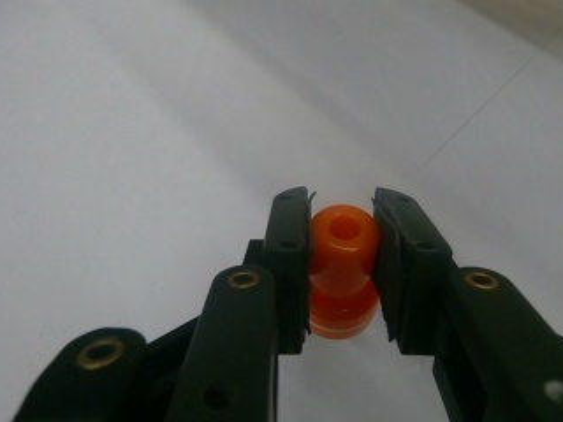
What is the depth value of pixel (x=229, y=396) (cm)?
Depth: 4.8 cm.

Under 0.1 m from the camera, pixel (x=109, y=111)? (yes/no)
no

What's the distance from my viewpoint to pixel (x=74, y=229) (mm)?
Its depth is about 169 mm.

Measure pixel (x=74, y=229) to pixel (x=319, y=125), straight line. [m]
Straight line: 0.116 m.

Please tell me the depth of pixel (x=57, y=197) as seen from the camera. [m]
0.177 m.

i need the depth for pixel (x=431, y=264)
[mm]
The depth is 73 mm.

